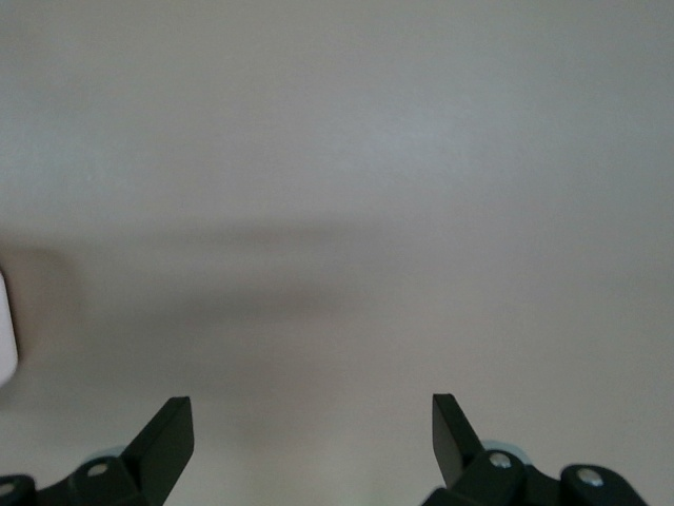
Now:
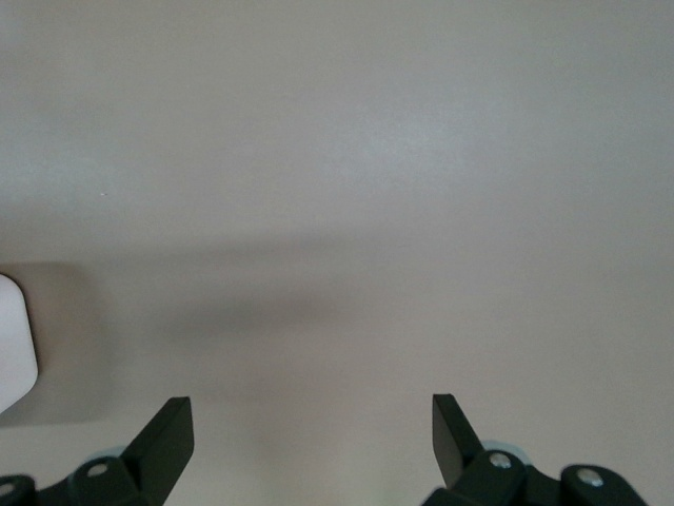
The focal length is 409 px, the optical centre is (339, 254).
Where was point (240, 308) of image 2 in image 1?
[230, 302]
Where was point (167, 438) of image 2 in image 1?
on the gripper
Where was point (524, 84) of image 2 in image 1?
[536, 81]
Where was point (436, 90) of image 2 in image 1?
[443, 83]
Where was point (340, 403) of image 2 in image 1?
[330, 403]
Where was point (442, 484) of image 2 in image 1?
on the gripper
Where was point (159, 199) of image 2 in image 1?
[149, 186]
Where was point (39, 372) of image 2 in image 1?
[19, 360]
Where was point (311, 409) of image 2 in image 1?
[300, 408]
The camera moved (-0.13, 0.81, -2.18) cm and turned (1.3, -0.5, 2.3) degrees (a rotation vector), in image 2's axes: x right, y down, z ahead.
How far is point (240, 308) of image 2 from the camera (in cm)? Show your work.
Match in image 1: (230, 302)
Lens distortion: small
Corrected for the turn = (230, 302) rotated by (-1.3, 0.5, -2.3) degrees = (236, 316)
Parallax in y = 316 − 308 = 8 px, too small to triangulate
Depth ≈ 60.1 cm
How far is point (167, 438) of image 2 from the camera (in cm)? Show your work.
Match in image 1: it moves with the camera, so can't triangulate
Depth ≈ 12.8 cm
